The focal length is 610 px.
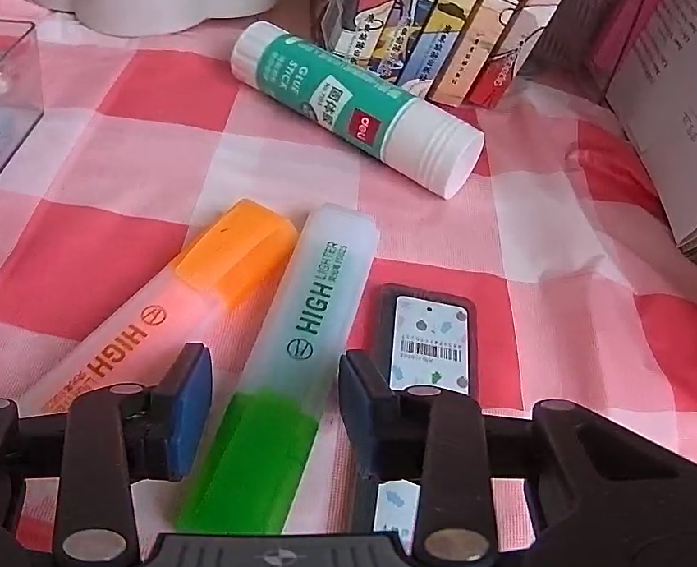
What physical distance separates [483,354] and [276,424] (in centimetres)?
7.5

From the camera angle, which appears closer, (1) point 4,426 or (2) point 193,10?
(1) point 4,426

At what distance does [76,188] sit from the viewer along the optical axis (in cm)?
20.8

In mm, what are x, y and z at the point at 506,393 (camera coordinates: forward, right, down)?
(184, 49, 34)

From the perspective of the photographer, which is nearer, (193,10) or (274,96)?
(274,96)

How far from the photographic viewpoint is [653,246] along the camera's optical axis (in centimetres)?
24.2

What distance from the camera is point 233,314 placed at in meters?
0.186

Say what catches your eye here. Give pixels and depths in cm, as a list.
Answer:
- green highlighter (282, 375): 16.1 cm

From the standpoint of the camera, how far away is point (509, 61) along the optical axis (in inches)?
10.57

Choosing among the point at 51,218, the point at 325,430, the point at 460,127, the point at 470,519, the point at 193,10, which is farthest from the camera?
the point at 193,10

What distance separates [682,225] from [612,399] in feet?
0.360

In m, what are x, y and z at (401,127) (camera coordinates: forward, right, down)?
(0.228, 0.021, -0.059)

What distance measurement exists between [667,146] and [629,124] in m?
0.033

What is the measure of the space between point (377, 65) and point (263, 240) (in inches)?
4.86

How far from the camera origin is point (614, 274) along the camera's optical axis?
21.9 cm

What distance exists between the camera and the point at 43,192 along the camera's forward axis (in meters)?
0.204

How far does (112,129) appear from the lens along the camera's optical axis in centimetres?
23.3

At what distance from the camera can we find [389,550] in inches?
2.37
